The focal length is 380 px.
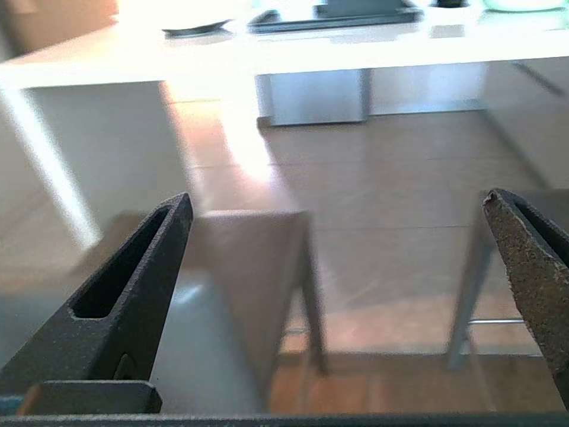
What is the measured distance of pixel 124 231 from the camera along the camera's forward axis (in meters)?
0.719

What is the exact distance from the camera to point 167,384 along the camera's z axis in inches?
14.21

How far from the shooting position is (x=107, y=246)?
688 mm

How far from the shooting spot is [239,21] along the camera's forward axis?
90.9 cm

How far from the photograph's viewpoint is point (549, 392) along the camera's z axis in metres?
0.918

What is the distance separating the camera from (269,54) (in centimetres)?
63.4
